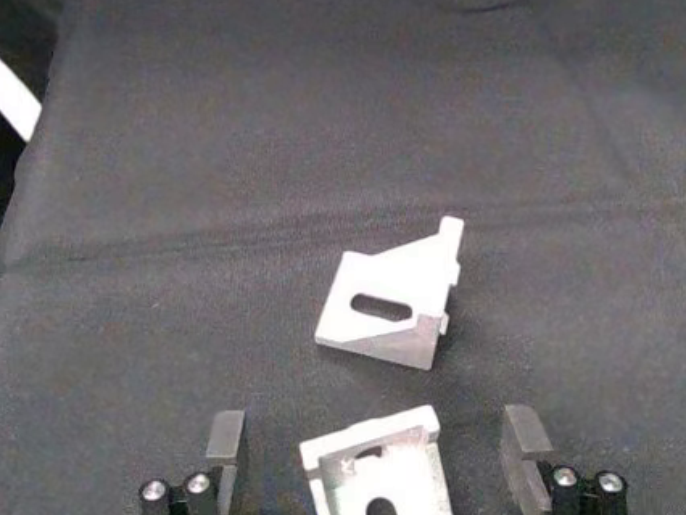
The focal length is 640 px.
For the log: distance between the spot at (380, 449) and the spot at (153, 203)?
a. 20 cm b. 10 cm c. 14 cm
c
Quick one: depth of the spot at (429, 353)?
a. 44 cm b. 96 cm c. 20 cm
c
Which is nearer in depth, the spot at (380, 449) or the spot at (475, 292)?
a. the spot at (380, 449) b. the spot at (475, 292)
a
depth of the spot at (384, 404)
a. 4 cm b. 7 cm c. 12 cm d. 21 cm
d
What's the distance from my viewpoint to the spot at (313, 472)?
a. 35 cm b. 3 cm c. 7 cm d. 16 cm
d
